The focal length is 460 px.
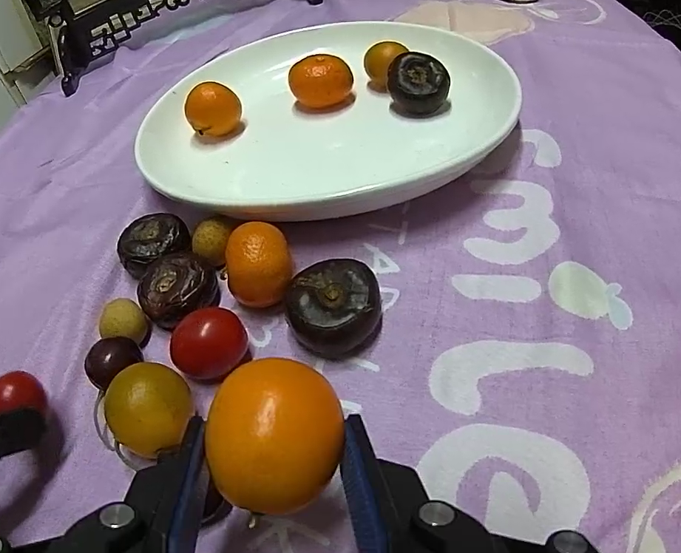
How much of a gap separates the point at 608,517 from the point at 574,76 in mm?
328

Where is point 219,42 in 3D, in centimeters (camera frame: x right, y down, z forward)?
(-14.1, -29.6, 50.2)

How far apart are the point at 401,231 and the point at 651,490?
0.545 feet

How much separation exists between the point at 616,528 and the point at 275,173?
0.827 feet

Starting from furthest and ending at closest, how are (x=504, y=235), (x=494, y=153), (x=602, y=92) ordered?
(x=602, y=92)
(x=494, y=153)
(x=504, y=235)

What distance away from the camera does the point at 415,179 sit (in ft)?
0.654

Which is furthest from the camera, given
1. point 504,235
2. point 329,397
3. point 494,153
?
point 494,153

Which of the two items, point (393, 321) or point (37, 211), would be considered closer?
point (393, 321)

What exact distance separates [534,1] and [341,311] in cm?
54.3

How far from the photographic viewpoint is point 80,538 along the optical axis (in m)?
0.058

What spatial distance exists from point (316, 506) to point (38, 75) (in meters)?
1.782

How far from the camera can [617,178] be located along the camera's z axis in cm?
23.0

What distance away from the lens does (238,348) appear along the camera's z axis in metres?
0.178

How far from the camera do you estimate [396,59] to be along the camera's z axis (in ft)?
0.932

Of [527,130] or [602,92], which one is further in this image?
[602,92]

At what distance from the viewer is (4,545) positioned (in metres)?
0.051

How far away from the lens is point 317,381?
11.2 cm

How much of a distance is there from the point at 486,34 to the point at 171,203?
33.7 cm

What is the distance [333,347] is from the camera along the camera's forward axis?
0.584 feet

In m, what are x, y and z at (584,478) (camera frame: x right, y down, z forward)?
(0.089, 0.068, 0.133)

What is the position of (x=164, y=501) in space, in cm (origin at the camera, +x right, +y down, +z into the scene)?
(-3.3, 4.3, 7.4)

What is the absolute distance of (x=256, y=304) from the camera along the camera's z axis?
198 mm
